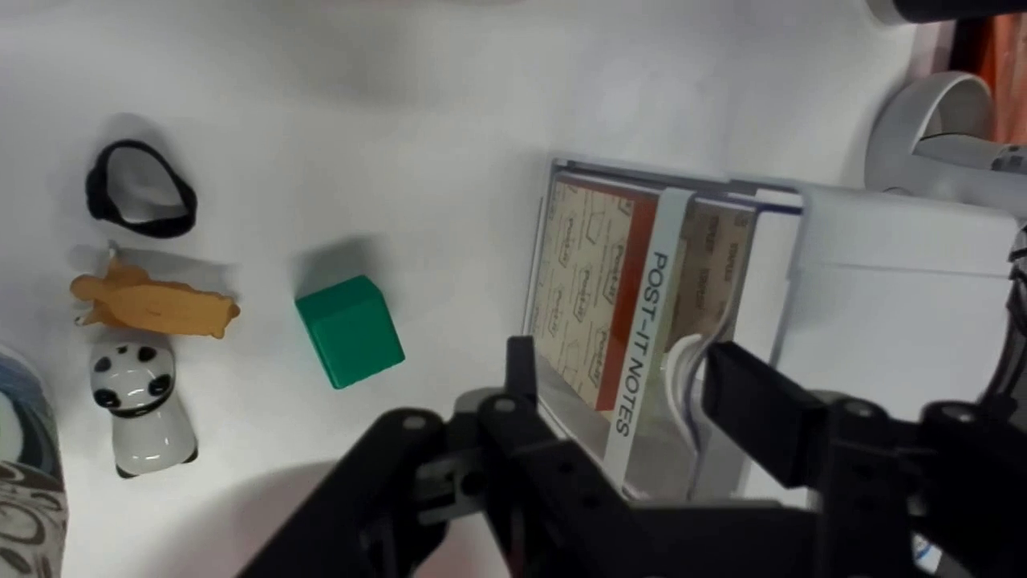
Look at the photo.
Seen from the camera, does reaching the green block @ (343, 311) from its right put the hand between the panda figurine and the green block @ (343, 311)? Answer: No
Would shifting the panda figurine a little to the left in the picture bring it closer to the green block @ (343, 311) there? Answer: No
